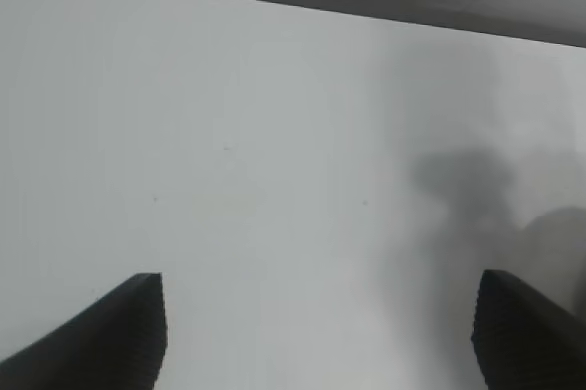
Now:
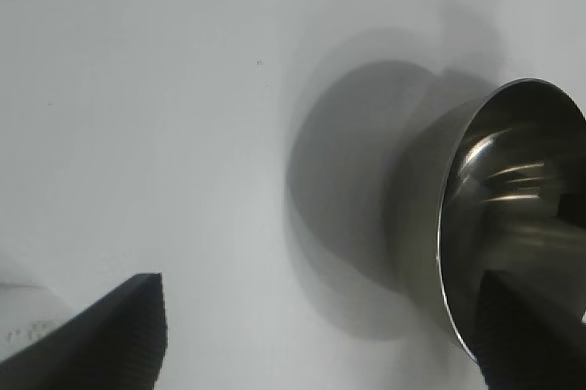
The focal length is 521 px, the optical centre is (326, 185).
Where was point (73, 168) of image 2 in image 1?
[218, 315]
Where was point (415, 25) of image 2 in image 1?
[515, 145]
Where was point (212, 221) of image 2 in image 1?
[340, 356]
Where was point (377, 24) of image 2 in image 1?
[478, 150]
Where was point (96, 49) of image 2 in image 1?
[234, 209]
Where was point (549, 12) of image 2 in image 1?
out of view
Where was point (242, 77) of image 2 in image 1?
[357, 216]
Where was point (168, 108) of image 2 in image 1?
[295, 252]
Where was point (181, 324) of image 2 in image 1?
out of view
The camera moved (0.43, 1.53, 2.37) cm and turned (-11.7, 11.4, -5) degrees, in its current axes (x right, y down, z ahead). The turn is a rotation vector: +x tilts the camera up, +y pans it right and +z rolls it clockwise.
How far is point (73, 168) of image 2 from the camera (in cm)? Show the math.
In image 1: (218, 315)
Lens distortion: small
Corrected for the turn = (218, 315) rotated by (11.7, -11.4, 5) degrees = (101, 196)
Parallax in x = 101 - 73 = 28 px
Pixels from centre = 101 - 326 = -225 px
Depth = (focal length * move right - pixels from centre * move ahead) / parallax = (521 * 0.43 - (-225) * 2.37) / 28 = (224.03 - (-533.25)) / 28 = 757.28 / 28 = 27.0 cm
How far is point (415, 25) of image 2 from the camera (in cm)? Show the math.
In image 1: (515, 145)
Lens distortion: small
Corrected for the turn = (515, 145) rotated by (11.7, -11.4, 5) degrees = (416, 52)
Parallax in y = 52 - 25 = 27 px
Pixels from centre = 52 - 185 = -133 px
Depth = (focal length * move down - pixels from centre * move ahead) / parallax = (521 * 1.53 - (-133) * 2.37) / 27 = (797.13 - (-315.21)) / 27 = 1112.34 / 27 = 41.2 cm
